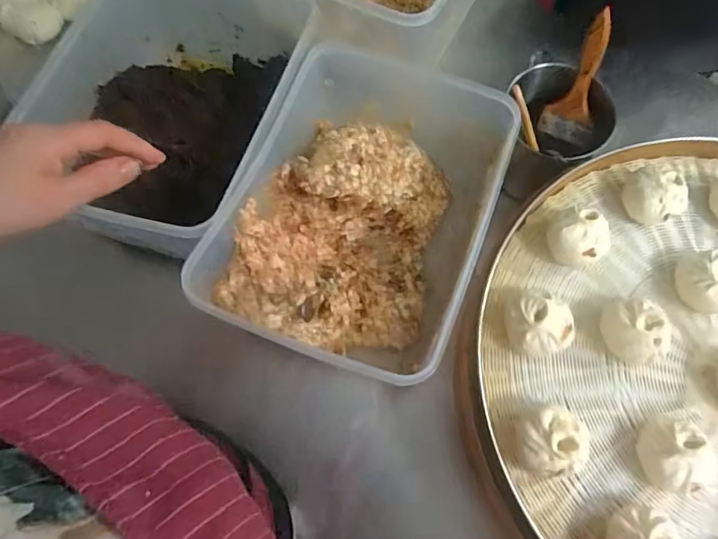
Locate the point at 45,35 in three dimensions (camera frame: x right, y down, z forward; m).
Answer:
(-0.426, -0.319, 0.727)

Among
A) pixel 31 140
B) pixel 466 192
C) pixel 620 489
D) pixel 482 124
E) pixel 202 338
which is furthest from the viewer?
pixel 202 338

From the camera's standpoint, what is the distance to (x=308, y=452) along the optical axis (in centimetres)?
62.5

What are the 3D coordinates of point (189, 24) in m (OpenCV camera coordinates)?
(-0.216, -0.316, 0.667)

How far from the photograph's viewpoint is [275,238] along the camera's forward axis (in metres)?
0.531

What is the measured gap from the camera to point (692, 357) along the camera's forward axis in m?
0.445

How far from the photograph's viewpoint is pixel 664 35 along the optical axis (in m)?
0.640

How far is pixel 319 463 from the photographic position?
0.613 m

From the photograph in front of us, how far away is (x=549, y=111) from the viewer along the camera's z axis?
58.0 cm

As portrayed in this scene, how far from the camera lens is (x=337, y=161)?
50.6cm

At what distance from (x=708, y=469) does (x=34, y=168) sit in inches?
21.34

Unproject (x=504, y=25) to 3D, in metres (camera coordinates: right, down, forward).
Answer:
(0.225, -0.375, 0.750)

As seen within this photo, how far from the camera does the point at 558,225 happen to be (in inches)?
18.58

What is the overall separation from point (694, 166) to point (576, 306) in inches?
9.16

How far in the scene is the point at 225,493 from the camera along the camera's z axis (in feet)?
0.860

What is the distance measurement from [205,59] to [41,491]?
24.67 inches

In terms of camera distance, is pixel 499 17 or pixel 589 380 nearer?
pixel 589 380

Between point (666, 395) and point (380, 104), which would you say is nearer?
point (666, 395)

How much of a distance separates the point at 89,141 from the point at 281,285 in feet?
0.656

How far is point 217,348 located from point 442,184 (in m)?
0.379

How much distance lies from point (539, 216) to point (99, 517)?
0.454 meters

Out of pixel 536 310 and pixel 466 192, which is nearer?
pixel 536 310

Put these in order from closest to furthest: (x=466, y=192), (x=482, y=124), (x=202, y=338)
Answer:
(x=482, y=124) < (x=466, y=192) < (x=202, y=338)
